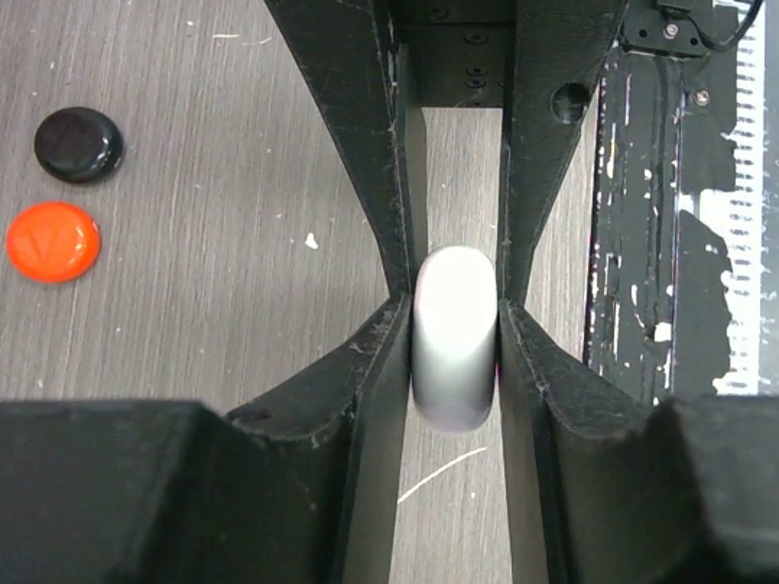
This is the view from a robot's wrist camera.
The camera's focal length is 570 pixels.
Prompt: How far must I translate sideways so my jaws align with the orange puck at (52, 240) in millimeters?
Response: left by 242 mm

Prompt: How far must I translate sideways so my jaws align with the black puck at (78, 143) in millimeters?
Response: left by 233 mm

Prompt: What's the remaining forward stroke to the orange puck at (52, 240) in millimeters?
Response: 132 mm

Prompt: how far ahead of the gripper tips is the black puck at (78, 143) along its axis
(in millimeters)
Response: 184 mm

